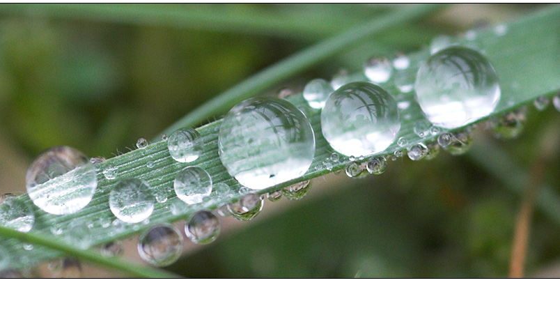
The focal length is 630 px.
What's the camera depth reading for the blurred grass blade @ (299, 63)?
2.3 cm
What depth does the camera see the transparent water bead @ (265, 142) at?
1.7 cm
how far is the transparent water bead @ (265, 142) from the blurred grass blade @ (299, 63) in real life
0.7 cm
